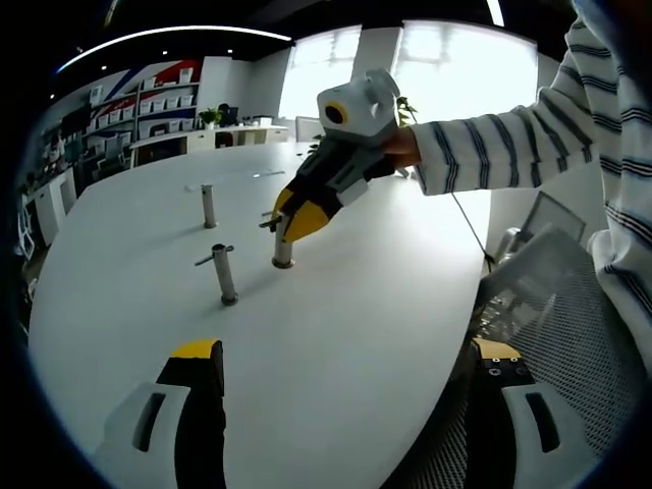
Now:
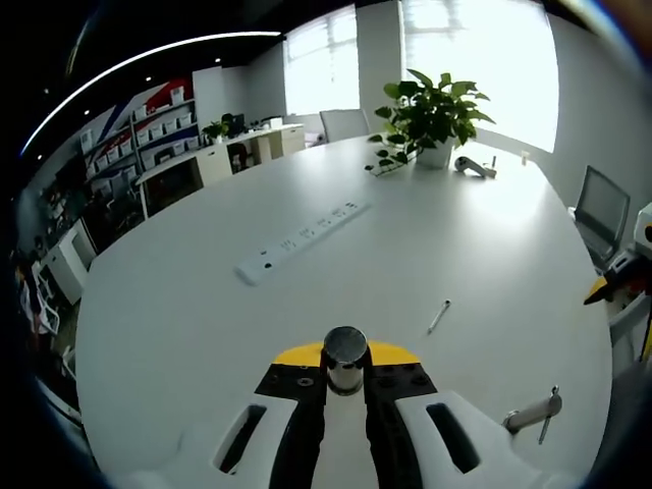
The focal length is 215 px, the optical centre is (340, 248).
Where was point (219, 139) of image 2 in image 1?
[211, 125]
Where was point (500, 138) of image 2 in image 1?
hidden
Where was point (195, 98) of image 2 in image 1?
[200, 82]
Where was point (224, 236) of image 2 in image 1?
[185, 176]
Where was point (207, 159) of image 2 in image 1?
[196, 141]
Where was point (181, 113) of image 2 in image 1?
[184, 93]
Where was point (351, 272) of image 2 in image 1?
[242, 193]
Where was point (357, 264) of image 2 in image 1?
[248, 191]
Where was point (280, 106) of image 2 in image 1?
[273, 107]
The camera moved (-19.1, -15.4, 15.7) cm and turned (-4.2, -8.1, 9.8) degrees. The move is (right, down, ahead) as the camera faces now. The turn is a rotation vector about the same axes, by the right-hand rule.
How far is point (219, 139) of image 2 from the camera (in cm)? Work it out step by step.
Same point in image 1: (211, 125)
Lens distortion: too large to triangulate
Depth by eye ≈ 235.3 cm
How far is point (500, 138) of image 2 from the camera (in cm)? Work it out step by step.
Same point in image 1: hidden, so can't triangulate
Depth by eye ≈ 148.2 cm
